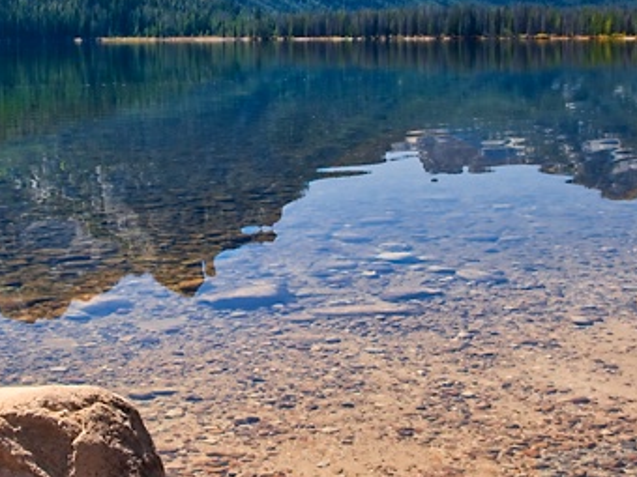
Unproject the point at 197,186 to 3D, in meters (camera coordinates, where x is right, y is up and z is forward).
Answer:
(-3.88, 1.69, 32.36)

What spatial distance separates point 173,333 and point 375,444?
17.9 ft

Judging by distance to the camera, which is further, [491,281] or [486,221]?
[486,221]

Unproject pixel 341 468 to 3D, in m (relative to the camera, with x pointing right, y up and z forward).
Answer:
(0.25, -2.60, 11.84)

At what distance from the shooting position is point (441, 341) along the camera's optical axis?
53.5 feet

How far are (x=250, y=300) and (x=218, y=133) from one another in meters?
29.8

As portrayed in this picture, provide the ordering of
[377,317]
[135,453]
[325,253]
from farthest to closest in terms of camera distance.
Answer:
[325,253] > [377,317] > [135,453]

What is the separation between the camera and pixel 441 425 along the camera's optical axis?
1306 centimetres

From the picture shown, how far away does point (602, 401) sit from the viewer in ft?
45.3

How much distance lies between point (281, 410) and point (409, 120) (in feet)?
137

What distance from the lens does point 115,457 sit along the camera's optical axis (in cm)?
1024

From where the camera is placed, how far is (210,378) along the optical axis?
1472cm

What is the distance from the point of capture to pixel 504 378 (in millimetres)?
14616

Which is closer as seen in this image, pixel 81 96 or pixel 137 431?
pixel 137 431

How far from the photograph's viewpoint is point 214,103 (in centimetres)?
6613

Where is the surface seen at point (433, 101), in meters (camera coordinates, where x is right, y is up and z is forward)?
(7.68, 9.16, 67.68)

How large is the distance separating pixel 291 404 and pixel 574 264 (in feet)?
32.3

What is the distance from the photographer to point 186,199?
1177 inches

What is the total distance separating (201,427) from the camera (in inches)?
511

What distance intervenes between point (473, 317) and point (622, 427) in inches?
191

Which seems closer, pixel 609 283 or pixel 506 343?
pixel 506 343

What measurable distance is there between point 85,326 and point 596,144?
98.9 ft

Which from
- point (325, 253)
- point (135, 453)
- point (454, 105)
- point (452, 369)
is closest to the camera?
point (135, 453)
